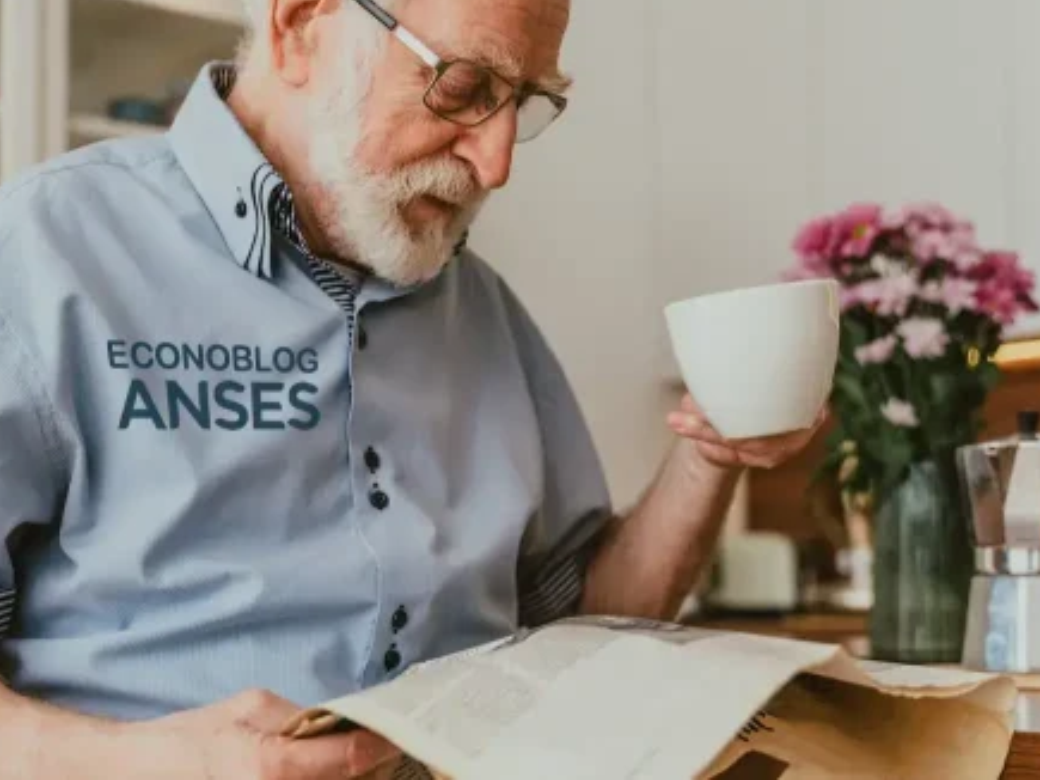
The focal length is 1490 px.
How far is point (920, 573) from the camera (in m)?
1.373
